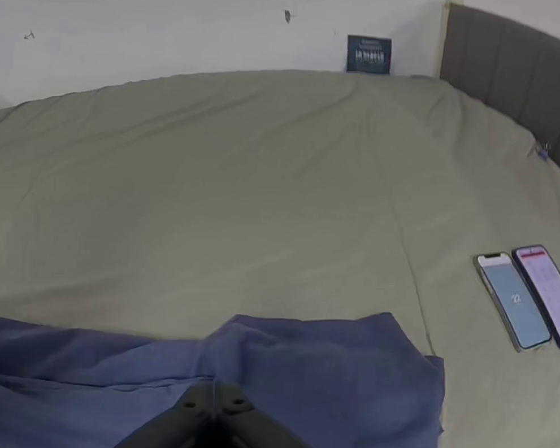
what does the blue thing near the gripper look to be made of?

Soft fabric

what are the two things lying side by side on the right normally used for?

They're phones, used for calls, messages and apps.

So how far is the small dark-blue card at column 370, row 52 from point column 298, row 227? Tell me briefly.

Looks like 1.009 metres.

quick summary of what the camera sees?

A gripper is over a bed with an olive-grey sheet, with blue cloth in front, two phones on the right and a small dark card-like item by the wall.

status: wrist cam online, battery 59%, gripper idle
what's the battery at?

59%

